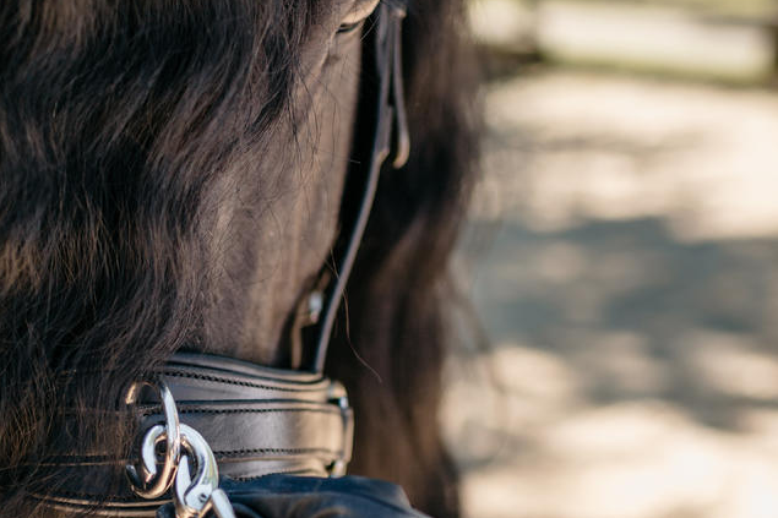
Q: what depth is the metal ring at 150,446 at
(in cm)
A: 72 cm
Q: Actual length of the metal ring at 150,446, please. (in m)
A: 0.05 m
